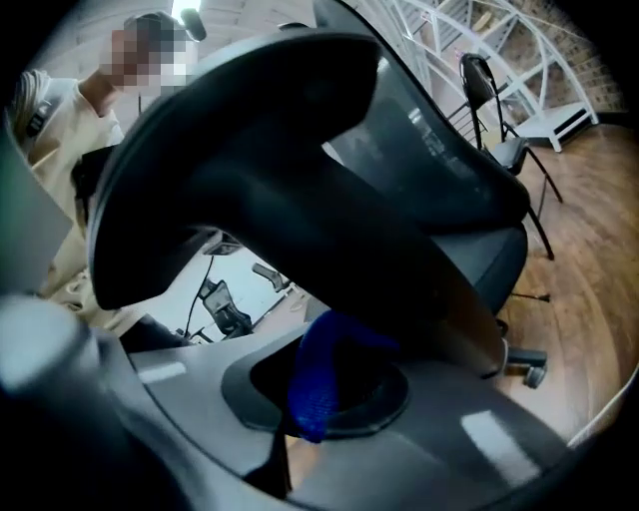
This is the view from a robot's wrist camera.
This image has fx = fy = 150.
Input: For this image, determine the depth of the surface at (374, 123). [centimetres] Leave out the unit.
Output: 27.1
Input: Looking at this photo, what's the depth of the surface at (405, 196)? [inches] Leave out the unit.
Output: 13.7
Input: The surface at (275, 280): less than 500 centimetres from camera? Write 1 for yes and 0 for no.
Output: 1
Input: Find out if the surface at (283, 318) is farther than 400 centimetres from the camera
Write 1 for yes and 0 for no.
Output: 0
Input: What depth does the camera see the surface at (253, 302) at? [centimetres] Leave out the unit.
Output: 343.9
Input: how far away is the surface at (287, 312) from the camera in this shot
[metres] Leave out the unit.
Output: 2.443
